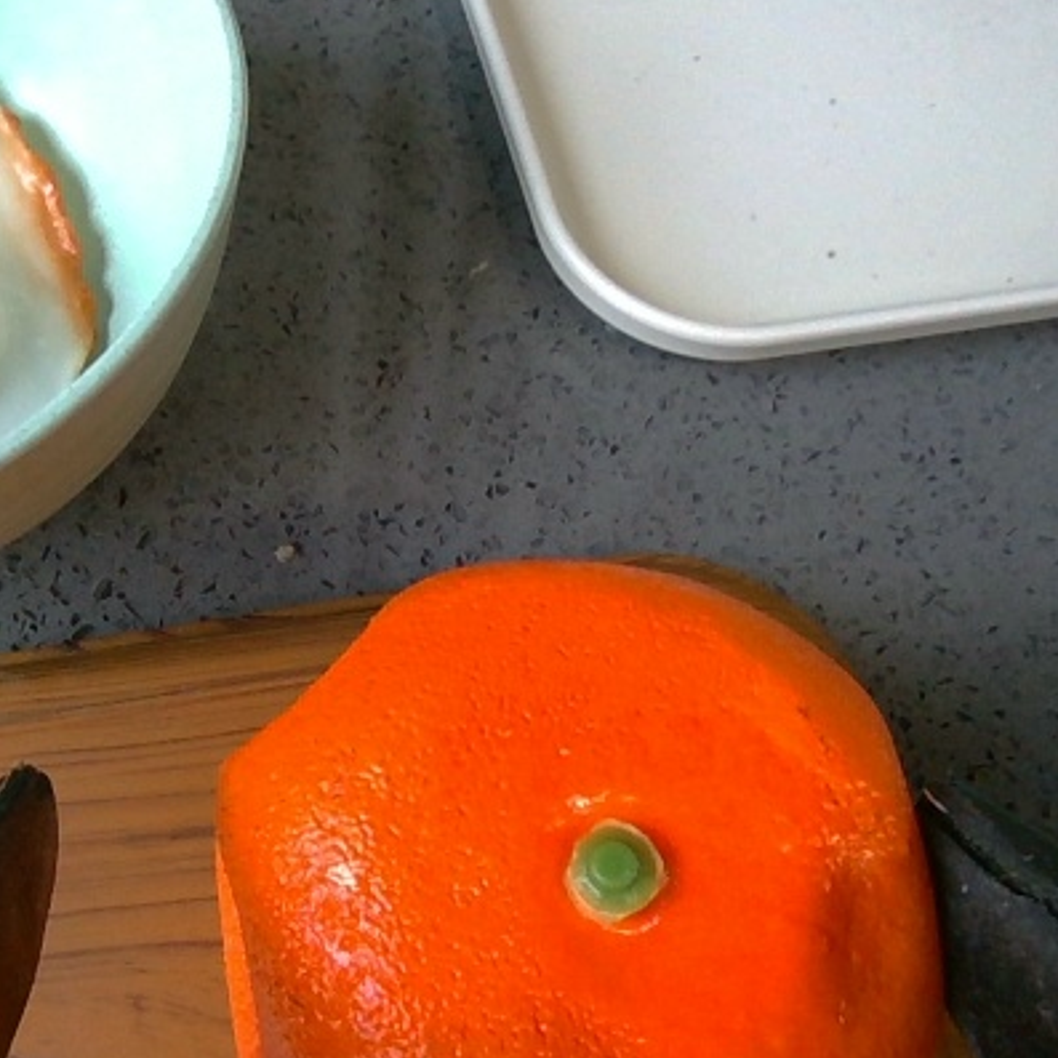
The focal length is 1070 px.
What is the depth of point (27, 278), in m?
0.171
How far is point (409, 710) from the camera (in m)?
0.094
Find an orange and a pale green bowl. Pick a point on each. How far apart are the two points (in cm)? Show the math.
Orange: at (579, 928), depth: about 8.4 cm
Pale green bowl: at (99, 33), depth: about 16.5 cm
Gap in the image plane: about 12.8 cm
Depth gap = 16.5 - 8.4 = 8.1 cm
Straight-line distance = sqrt(gap in the image plane^2 + depth gap^2) = sqrt(12.8^2 + 8.1^2) = 15.1 cm
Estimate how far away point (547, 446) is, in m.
0.181
